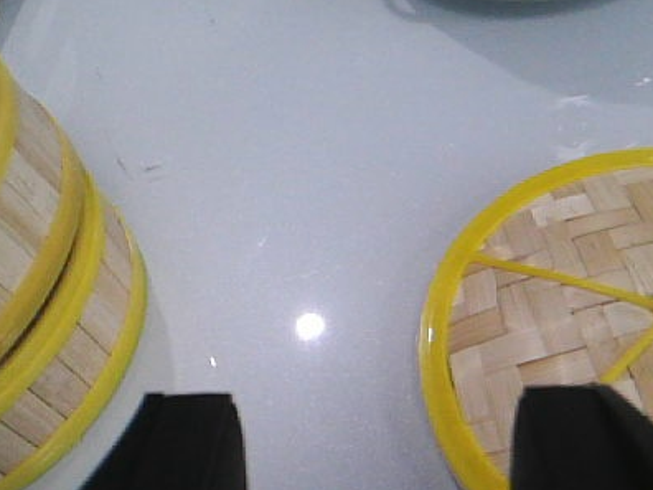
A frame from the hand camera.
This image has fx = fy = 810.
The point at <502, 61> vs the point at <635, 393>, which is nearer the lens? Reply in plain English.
The closer one is the point at <635, 393>.

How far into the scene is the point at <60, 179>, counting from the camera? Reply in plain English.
I'd estimate 37.4 centimetres.

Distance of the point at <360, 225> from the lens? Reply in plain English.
45.1 centimetres.

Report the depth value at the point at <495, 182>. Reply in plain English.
Depth: 44.9 centimetres.

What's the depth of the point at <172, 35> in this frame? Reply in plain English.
That's 58.0 centimetres.

